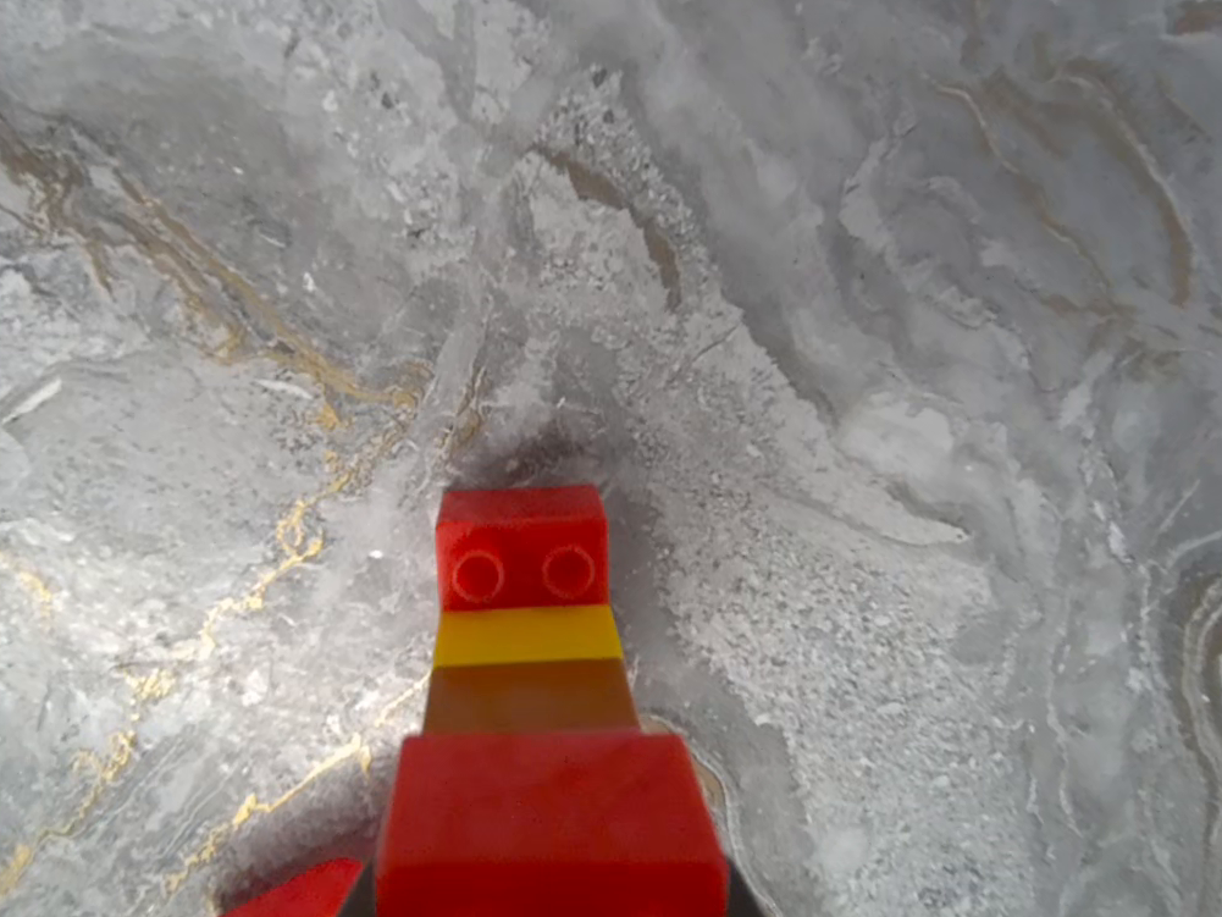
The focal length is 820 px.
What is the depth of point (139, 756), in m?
0.15
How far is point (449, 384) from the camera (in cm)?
14.0
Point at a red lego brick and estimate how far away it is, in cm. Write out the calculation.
Pixel: (520, 542)
Opposite edges: (437, 552), (607, 544)
Size in the image = √((607 − 437)² + (552 − 544)²) = 170 px
True size ≈ 2.6 cm
Distance from the camera = focal length × true size / size in the image = 820 × 2.6 / 170 = 12.5 cm
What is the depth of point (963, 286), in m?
0.14
